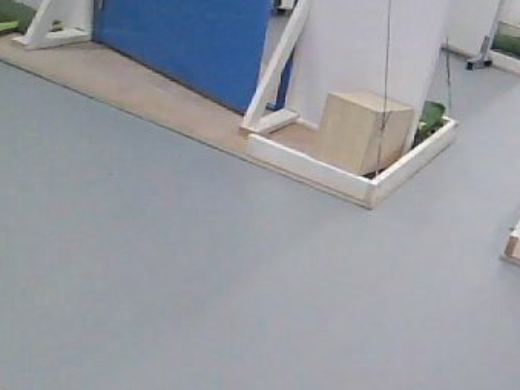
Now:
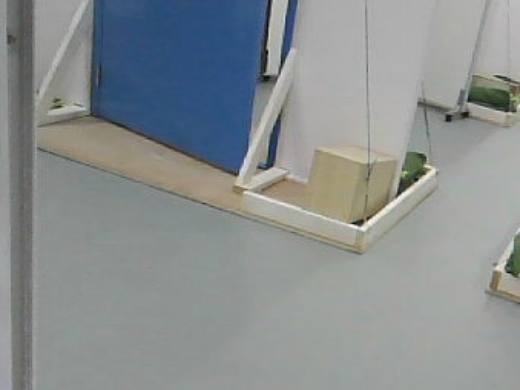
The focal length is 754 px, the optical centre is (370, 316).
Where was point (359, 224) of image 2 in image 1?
[370, 178]
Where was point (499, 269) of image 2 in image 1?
[515, 234]
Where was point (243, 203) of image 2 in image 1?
[248, 146]
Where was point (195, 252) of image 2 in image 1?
[194, 197]
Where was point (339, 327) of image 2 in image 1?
[343, 289]
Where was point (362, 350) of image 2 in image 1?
[366, 315]
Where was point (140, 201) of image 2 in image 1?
[139, 138]
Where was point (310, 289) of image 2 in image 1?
[315, 245]
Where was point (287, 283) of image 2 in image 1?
[290, 237]
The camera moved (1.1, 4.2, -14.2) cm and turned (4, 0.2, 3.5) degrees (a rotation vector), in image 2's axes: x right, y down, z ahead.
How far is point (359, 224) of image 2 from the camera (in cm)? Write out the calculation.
In image 1: (370, 178)
Lens distortion: small
With the camera's turn undone = (370, 178) rotated by (-4, -0.2, -3.5) degrees = (361, 232)
Parallax in y = 232 - 224 = 8 px, too small to triangulate
Estimated depth ≈ 299.1 cm
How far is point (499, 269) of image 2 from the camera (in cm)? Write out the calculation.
In image 1: (515, 234)
Lens distortion: small
With the camera's turn undone = (515, 234) rotated by (-4, -0.2, -3.5) degrees = (508, 278)
Parallax in x = 508 - 499 = 9 px, too small to triangulate
Estimated depth ≈ 279.9 cm
